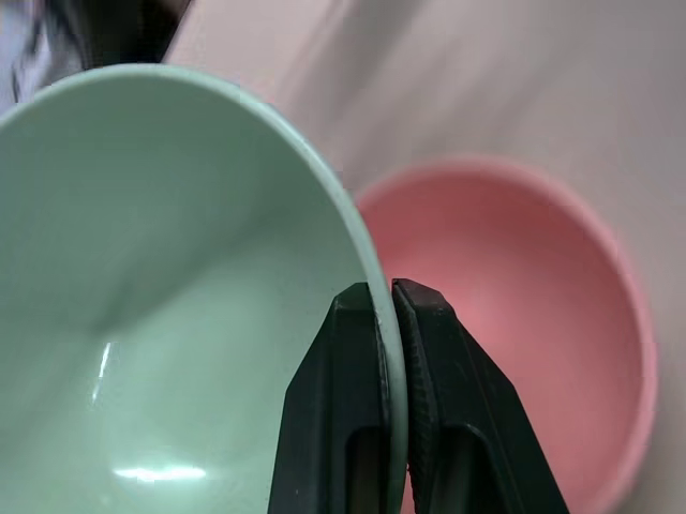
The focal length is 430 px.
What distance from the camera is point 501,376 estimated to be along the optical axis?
6.5 cm

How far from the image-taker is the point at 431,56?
24.7 cm

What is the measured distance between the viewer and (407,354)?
71mm

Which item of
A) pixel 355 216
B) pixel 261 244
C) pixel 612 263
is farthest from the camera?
pixel 612 263

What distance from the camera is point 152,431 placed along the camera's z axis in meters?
0.134

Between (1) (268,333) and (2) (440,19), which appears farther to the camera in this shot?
(2) (440,19)

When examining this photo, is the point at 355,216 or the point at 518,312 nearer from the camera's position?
the point at 355,216

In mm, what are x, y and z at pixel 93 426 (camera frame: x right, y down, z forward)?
(-81, 55, 136)

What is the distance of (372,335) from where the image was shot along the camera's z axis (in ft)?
0.227

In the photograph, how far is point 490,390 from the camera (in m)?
0.063

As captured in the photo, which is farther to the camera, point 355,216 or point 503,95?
point 503,95

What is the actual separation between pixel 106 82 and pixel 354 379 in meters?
0.077

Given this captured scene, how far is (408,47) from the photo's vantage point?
10.18 inches

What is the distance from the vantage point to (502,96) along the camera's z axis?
214 millimetres

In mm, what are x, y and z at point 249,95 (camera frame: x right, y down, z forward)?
(-16, -28, 73)

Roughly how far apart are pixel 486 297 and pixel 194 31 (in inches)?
17.78

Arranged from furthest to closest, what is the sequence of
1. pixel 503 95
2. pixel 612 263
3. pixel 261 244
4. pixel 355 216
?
pixel 503 95 → pixel 612 263 → pixel 261 244 → pixel 355 216

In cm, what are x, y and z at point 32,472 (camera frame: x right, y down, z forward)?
(-9.6, 6.6, 12.9)

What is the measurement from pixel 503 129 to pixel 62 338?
206mm

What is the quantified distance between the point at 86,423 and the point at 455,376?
5.10 inches

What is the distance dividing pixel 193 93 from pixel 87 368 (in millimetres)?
106

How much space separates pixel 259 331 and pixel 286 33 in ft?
1.003

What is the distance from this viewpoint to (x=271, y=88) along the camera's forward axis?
34.6cm
